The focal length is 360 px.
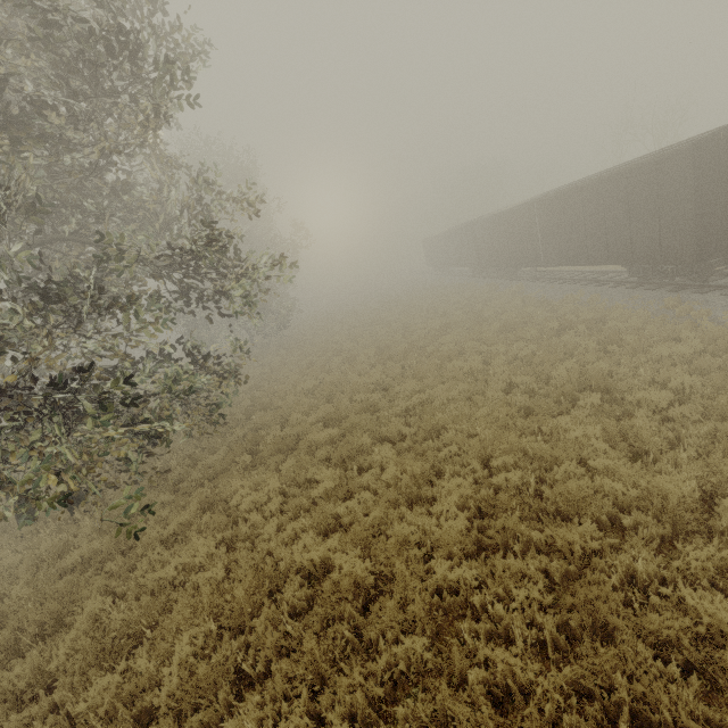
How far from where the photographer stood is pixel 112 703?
4.64 m

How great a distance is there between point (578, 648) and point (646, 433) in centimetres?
414

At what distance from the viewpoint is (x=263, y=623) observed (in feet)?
16.6

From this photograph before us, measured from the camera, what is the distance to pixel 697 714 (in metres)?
3.22

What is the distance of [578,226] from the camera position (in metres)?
17.0

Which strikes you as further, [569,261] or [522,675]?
[569,261]

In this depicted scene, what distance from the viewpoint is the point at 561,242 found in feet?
61.0

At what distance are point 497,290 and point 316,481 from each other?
2151 centimetres

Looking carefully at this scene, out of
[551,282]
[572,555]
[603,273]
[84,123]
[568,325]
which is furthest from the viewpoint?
[551,282]

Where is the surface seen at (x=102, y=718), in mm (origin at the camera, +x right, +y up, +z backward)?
(-3155, -4282, -4398)

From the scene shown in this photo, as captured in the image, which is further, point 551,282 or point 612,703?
point 551,282

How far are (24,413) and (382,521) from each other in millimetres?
6016

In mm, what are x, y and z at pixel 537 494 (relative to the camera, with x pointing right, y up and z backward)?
(3178, -2386, -6668)

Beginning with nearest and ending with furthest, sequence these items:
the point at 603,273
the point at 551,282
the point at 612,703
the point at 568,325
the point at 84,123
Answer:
the point at 612,703, the point at 84,123, the point at 568,325, the point at 603,273, the point at 551,282

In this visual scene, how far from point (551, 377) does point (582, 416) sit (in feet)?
9.26

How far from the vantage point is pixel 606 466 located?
236 inches

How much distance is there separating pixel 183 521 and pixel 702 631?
870 cm

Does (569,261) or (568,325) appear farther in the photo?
(569,261)

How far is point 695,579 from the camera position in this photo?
4344mm

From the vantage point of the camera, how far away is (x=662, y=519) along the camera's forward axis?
197 inches

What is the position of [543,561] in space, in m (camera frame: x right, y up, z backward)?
(2.47, -2.72, -5.01)

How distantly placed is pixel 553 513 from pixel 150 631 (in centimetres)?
679

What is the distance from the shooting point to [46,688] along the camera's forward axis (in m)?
5.43
